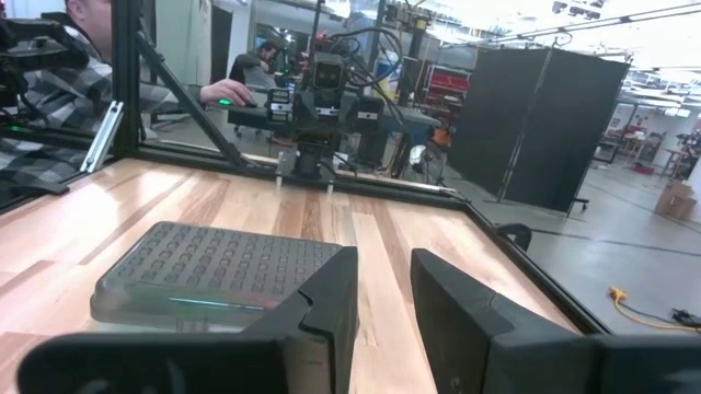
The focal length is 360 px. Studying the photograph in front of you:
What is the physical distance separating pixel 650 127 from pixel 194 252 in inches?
245.18

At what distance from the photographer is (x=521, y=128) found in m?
3.794

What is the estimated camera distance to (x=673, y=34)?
13.750 feet

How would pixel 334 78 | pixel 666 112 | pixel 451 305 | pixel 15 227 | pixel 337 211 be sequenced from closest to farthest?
pixel 451 305 → pixel 15 227 → pixel 334 78 → pixel 337 211 → pixel 666 112

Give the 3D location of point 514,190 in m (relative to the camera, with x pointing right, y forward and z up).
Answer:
(1.843, 4.034, 0.100)

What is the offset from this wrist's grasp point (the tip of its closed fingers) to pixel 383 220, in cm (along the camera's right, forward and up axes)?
(4.8, 55.5, -2.0)

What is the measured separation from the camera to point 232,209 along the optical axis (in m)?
0.580

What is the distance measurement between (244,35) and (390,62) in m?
3.166

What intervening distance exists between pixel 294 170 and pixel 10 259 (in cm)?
47.2

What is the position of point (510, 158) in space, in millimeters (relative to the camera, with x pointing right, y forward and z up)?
(1759, 3930, 462)

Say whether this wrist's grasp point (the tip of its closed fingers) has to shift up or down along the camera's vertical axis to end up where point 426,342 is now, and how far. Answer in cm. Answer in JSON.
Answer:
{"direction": "down", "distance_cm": 1.8}

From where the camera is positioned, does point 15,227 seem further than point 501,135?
No

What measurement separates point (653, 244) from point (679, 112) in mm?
1975

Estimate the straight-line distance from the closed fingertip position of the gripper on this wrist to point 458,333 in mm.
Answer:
41

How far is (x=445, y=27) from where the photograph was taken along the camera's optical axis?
15.110 ft

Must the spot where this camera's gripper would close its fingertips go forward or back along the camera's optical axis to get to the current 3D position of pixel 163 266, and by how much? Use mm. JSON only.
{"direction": "forward", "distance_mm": 186}

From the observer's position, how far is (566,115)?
370.6cm

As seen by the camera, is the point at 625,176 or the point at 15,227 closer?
the point at 15,227

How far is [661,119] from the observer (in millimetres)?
4710

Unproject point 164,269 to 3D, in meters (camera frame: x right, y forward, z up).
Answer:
(-0.155, 0.292, -0.058)

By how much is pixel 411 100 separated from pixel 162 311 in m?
1.619

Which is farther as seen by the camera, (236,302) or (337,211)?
(337,211)

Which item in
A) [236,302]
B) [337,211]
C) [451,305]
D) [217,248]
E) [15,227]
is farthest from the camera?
[337,211]

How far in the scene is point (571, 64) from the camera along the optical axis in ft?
11.651

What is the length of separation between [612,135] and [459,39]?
101.62 inches

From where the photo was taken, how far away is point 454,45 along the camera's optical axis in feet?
15.262

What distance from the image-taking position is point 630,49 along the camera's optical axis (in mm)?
4341
